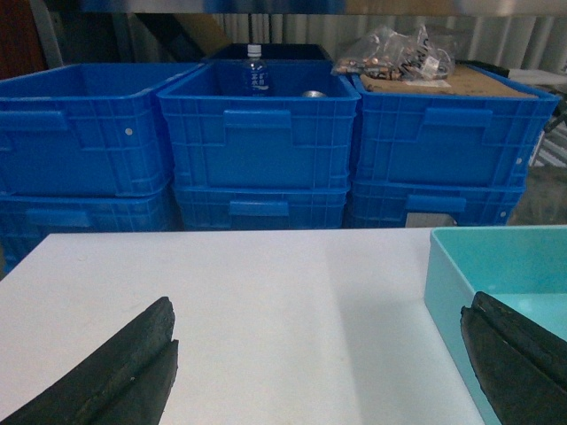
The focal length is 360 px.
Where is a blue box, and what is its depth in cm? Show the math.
Location: (416, 139)
Opposite edges: (360, 126), (541, 129)
Size in the image = √((541 - 360)² + (129 - 126)²) = 181 px
Physical size ≈ 30.5 cm
Distance = focal length · physical size / size in the image = 360 · 30.5 / 181 = 60.7 cm
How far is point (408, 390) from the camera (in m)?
0.349
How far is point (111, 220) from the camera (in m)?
0.601
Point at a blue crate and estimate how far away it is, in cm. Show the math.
Location: (282, 141)
Opposite edges: (168, 125), (352, 125)
Size in the image = 352 - 168 = 184 px
Physical size ≈ 29.1 cm
Distance = focal length · physical size / size in the image = 360 · 29.1 / 184 = 56.9 cm
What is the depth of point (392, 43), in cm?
75.7
